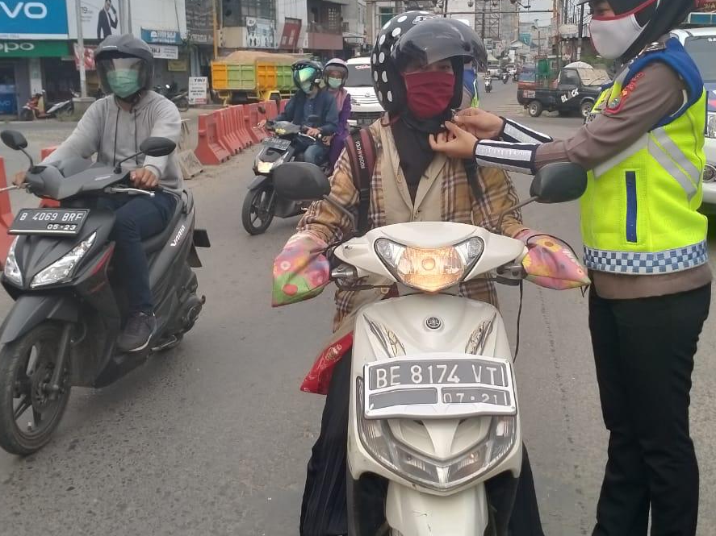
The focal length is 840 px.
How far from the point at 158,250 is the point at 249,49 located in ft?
144

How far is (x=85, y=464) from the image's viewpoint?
3761mm

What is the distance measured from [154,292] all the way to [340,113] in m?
5.29

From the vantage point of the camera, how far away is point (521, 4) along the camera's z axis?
3782cm

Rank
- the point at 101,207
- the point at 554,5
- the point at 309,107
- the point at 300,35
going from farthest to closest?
the point at 300,35, the point at 554,5, the point at 309,107, the point at 101,207

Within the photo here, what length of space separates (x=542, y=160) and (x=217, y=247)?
20.0 ft

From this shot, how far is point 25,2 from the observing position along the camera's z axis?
104 ft

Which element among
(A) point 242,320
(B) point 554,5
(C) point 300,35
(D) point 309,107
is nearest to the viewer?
(A) point 242,320

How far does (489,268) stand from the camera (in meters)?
2.19

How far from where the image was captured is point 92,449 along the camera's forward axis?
12.9 ft

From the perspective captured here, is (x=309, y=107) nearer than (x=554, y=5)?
Yes

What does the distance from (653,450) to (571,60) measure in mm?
47233

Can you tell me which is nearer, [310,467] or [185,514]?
[310,467]

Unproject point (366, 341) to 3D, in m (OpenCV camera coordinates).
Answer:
(0.02, 0.19, 2.25)

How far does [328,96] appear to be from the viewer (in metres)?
9.39

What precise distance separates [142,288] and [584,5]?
2.73 m

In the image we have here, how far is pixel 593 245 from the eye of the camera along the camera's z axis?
251 centimetres

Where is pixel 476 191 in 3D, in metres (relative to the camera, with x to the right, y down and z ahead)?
(0.38, -0.24, 2.64)

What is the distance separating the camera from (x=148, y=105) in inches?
188

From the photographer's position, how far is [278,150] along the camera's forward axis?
9116 millimetres

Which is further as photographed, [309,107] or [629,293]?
[309,107]

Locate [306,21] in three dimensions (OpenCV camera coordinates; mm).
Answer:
(-3581, -17132, 57747)

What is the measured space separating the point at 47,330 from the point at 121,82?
4.85 feet
